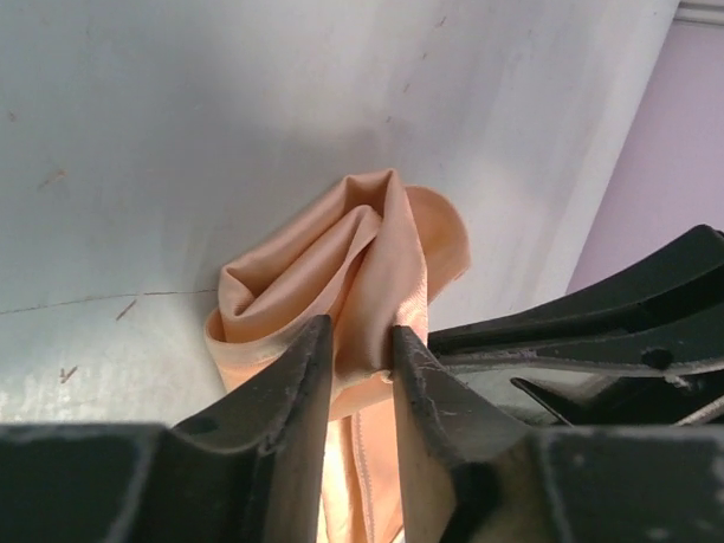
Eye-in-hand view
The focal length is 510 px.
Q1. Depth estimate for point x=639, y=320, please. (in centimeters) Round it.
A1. 18

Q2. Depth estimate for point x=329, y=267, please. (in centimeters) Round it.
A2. 16

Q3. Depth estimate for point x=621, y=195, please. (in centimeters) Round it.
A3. 76

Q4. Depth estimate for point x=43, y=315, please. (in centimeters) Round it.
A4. 11

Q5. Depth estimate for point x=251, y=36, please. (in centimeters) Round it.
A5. 13

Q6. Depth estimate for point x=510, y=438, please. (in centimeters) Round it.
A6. 7

